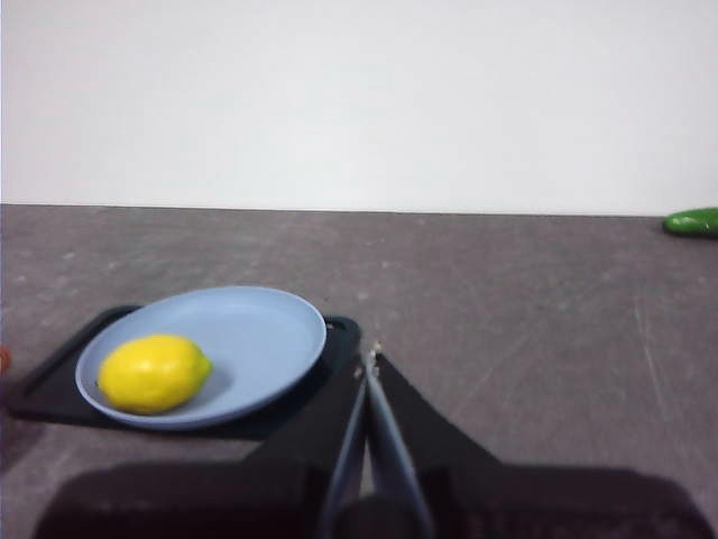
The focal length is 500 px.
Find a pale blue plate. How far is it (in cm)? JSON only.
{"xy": [260, 336], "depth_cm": 47.1}
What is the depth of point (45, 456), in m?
0.362
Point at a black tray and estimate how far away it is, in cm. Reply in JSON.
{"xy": [48, 395], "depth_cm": 41.5}
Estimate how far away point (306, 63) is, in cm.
74.1
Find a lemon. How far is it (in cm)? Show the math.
Location: (150, 375)
Edge pixels: (142, 338), (166, 409)
Apparent size = √((166 - 142)² + (409 - 338)²) = 75 px
Physical size ≈ 5.6 cm
Distance from the camera = focal length × physical size / apparent size = 500 × 5.6 / 75 = 37.3 cm
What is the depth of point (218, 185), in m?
0.839
